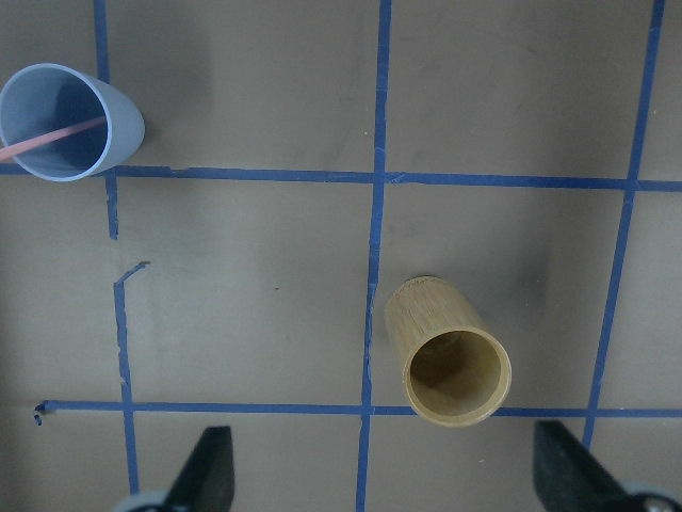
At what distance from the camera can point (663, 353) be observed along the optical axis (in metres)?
0.503

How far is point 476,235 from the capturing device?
1.543ft

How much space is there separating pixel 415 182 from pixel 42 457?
478mm

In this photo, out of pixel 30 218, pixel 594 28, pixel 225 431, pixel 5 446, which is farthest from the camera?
pixel 5 446

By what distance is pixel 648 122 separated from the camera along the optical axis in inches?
17.64

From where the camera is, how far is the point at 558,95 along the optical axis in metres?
0.441

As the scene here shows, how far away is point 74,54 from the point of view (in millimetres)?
427

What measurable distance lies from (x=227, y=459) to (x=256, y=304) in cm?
34.7

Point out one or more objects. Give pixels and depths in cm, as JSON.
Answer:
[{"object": "tan bamboo cylinder", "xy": [447, 368], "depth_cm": 45.5}]

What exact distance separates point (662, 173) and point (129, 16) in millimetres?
496

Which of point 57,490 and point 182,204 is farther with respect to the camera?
point 57,490

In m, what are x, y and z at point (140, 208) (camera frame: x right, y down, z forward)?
(-0.188, -0.044, 0.458)

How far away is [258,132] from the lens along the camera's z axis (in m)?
0.444

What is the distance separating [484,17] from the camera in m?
0.424

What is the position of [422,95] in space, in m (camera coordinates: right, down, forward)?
(0.070, -0.142, 0.439)

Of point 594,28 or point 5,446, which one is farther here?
point 5,446

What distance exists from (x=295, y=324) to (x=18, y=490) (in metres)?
0.356

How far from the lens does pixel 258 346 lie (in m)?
0.493
